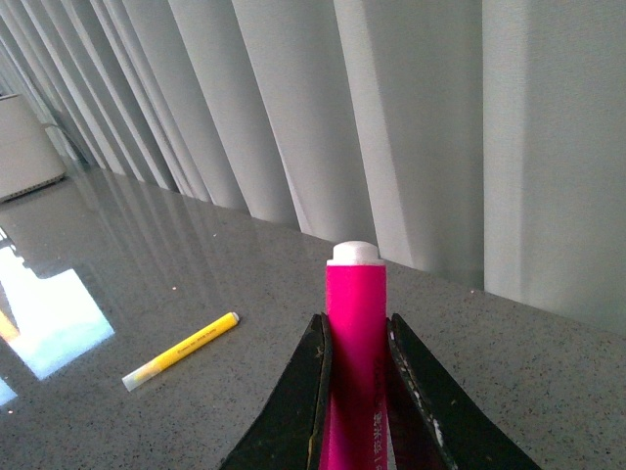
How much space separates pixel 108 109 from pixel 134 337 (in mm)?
727

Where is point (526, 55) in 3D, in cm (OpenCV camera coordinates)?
(13.9, -12.0, 25.2)

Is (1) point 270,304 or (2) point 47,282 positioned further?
(2) point 47,282

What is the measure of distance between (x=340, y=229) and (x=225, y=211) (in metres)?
0.297

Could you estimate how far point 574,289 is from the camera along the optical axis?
350mm

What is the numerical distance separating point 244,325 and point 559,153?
34.9 cm

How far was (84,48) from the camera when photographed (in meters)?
0.863

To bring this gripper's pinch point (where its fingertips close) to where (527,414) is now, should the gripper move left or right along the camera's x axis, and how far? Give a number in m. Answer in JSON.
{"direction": "right", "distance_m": 0.149}

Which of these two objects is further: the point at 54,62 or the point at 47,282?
the point at 54,62

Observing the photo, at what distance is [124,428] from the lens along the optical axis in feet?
1.178

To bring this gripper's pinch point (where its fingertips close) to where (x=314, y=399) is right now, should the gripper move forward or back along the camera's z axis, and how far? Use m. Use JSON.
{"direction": "back", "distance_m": 0.032}

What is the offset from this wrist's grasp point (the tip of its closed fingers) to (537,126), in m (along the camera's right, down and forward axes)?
(0.152, -0.103, 0.175)

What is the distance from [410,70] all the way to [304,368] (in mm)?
339

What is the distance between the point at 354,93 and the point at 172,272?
0.385 metres

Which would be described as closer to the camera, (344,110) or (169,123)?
(344,110)

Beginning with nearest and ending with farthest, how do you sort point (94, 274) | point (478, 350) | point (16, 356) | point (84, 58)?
1. point (478, 350)
2. point (16, 356)
3. point (94, 274)
4. point (84, 58)

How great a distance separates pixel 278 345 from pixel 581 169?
1.017 ft

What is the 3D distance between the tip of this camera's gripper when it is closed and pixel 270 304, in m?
0.380

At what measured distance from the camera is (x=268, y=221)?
67.9 centimetres

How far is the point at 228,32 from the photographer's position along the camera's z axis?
490mm

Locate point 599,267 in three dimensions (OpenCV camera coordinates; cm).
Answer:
(24.5, 2.4, 33.0)

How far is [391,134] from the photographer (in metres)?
0.383

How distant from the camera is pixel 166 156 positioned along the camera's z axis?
0.852 m

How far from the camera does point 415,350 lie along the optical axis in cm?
8.2

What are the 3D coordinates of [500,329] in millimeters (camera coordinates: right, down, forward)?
(172, 82, 355)

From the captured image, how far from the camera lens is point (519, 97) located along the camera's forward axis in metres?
0.268

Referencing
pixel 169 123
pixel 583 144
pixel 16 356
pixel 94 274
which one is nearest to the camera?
pixel 583 144
